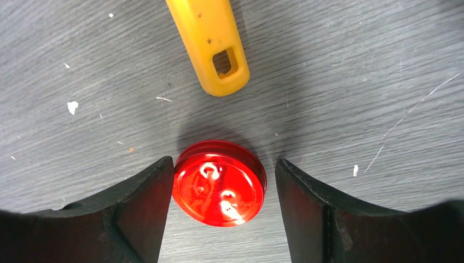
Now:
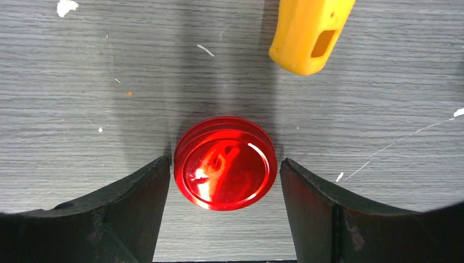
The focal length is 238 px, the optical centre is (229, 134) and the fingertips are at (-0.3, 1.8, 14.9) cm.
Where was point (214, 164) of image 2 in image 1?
[203, 185]
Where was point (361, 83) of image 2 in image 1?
[319, 70]
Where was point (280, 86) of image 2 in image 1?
[238, 103]
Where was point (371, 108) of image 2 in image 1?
[347, 89]
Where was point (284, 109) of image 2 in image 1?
[253, 121]
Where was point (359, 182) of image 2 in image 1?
[385, 171]
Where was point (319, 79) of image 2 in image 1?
[271, 84]
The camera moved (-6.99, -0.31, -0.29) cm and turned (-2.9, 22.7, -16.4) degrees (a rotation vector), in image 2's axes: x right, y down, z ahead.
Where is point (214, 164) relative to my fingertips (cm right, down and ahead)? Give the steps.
Match in image 1: (203, 185)
Lens distortion: small
Without the rotation = (203, 185) rotated by (2.9, -22.7, 16.4) degrees = (85, 154)
Parallax in x = 85 - 214 = -129 px
Pixels from centre = 85 - 229 = -144 px
Depth = (focal length · move right - pixels from centre · move ahead) / parallax = (238 · (-6.99) - (-144) · (-0.29)) / (-129) = (-1663.62 - 41.76) / (-129) = -1705.38 / (-129) = 13.2 cm
Right of the camera = (x - centre x) · depth / focal length = (214 - 229) · 13.2 / 238 = -0.8 cm
Down from the camera = (y - centre y) · depth / focal length = (164 - 134) · 13.2 / 238 = 1.7 cm
From the fingertips = (right, down, depth) - fingertips = (-0.8, 1.7, 13.2) - (-0.3, 1.8, 14.9) = (-0.5, -0.1, -1.7) cm
Between the fingers? maybe
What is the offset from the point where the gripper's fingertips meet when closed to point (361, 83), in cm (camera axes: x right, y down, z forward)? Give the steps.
Match in image 1: (319, 70)
Lens distortion: small
Without the rotation = (319, 70) rotated by (2.9, -22.7, 16.4) degrees = (237, 76)
Parallax in x = 237 - 361 = -124 px
Pixels from centre = 237 - 229 = 8 px
Depth = (focal length · move right - pixels from centre · move ahead) / parallax = (238 · (-6.99) - 8 · (-0.29)) / (-124) = (-1663.62 - (-2.32)) / (-124) = -1661.3 / (-124) = 13.4 cm
Right of the camera ≈ 7.6 cm
Down from the camera ≈ -2.9 cm
From the fingertips = (right, down, depth) - fingertips = (7.6, -2.9, 13.4) - (-0.3, 1.8, 14.9) = (7.9, -4.7, -1.5) cm
Between the fingers? no
